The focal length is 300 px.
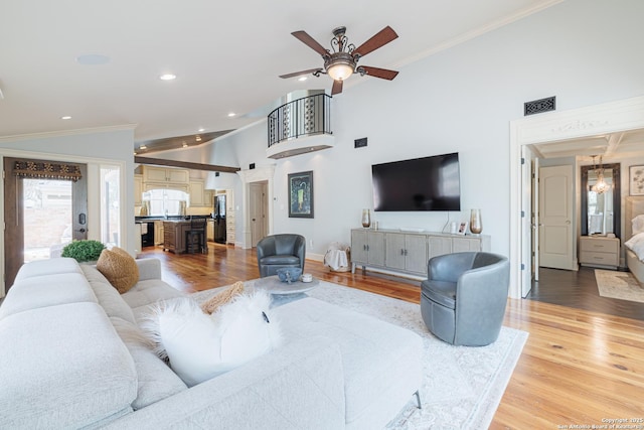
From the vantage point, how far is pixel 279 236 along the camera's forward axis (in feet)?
16.3

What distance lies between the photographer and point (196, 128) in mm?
6691

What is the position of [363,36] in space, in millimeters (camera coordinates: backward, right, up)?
(-3623, 511, 2177)

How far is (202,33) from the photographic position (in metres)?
2.69

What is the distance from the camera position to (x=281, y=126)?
23.2ft

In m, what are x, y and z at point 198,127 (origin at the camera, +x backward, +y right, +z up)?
(-6.60, -2.74, 1.95)

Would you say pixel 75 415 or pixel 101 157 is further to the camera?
pixel 101 157

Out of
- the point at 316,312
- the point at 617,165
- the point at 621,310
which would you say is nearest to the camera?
the point at 316,312

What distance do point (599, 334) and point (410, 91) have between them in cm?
393

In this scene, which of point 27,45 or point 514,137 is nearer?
point 27,45

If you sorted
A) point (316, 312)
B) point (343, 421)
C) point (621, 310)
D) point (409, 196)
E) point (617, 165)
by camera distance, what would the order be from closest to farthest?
1. point (343, 421)
2. point (316, 312)
3. point (621, 310)
4. point (409, 196)
5. point (617, 165)

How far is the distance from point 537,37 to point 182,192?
10.6 metres

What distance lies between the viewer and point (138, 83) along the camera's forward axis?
326 cm

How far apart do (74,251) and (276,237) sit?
8.62ft

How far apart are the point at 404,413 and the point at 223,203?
30.6 ft

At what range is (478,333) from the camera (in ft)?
8.13

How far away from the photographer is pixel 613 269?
5.48 meters

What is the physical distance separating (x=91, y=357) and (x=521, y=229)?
442cm

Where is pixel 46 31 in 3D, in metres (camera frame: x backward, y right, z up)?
(-2.00, -1.86, 1.24)

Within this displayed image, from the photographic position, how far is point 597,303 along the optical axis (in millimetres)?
3594

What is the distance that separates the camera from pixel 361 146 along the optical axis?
558 cm

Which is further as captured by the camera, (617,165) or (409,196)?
(617,165)

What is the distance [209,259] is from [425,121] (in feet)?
18.1
